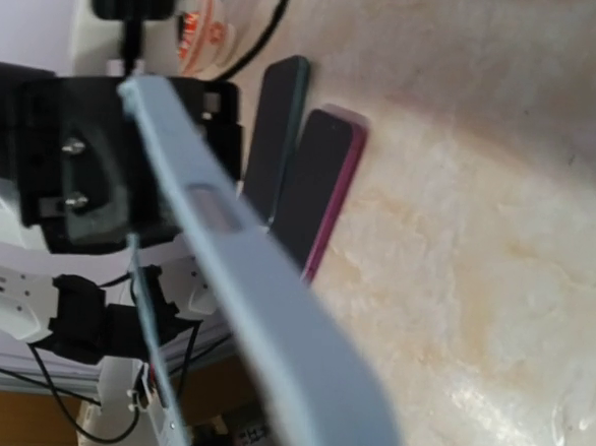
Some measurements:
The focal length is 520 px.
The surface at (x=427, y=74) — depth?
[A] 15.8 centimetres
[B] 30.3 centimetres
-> B
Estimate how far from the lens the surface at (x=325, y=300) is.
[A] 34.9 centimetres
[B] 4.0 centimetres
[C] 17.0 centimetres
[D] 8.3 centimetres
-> A
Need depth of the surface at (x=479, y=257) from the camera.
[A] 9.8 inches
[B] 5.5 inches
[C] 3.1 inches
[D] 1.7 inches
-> A
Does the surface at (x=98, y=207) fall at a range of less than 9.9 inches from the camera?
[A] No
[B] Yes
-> B
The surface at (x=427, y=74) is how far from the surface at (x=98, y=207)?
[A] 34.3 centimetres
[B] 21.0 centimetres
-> B
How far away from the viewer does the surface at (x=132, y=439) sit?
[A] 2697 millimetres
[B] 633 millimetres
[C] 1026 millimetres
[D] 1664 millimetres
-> B
